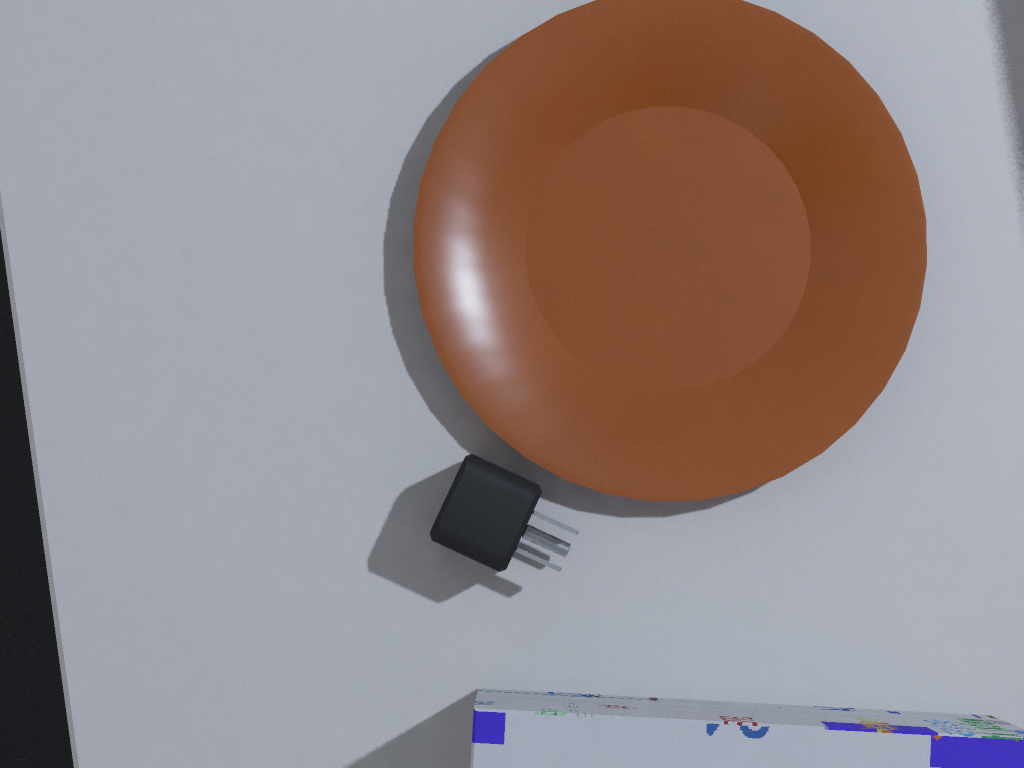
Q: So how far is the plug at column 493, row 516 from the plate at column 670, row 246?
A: Roughly 109mm.
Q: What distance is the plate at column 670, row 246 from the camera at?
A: Depth: 908mm.
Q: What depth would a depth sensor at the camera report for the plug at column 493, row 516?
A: 872mm, roughly.
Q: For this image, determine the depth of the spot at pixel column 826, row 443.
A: Approximately 893mm.
